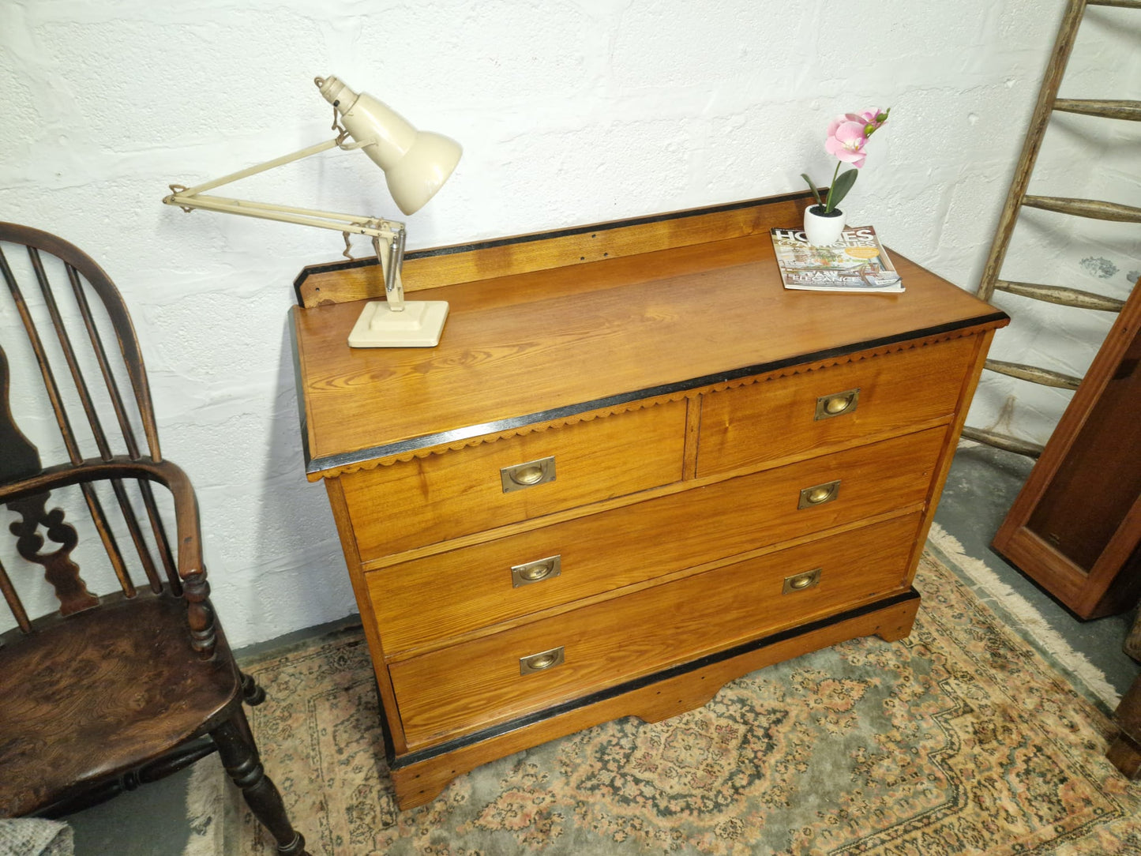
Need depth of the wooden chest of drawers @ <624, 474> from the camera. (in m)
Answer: 1.32
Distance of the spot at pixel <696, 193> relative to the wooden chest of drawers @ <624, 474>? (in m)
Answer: 0.61
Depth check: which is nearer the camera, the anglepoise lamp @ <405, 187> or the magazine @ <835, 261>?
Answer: anglepoise lamp
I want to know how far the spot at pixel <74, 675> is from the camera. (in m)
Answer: 1.28
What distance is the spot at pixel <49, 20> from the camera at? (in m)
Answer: 1.20
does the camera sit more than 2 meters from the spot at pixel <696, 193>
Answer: no
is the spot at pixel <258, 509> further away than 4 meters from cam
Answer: no
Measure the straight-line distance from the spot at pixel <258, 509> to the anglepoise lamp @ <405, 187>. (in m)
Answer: 0.75
